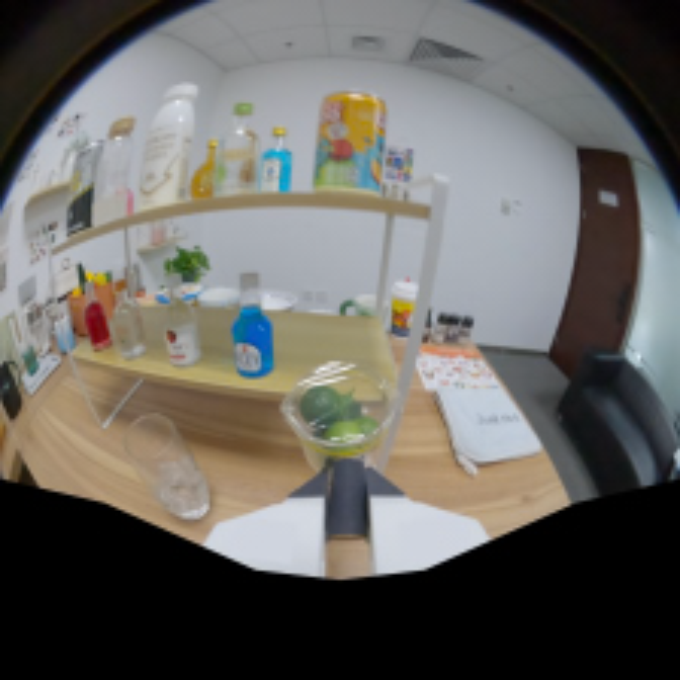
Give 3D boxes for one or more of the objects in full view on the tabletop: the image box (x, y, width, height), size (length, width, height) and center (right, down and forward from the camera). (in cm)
clear drinking glass: [124, 413, 85, 106]; [6.7, 6.5, 13.5]; [-18.1, 15.0, 21.4] cm

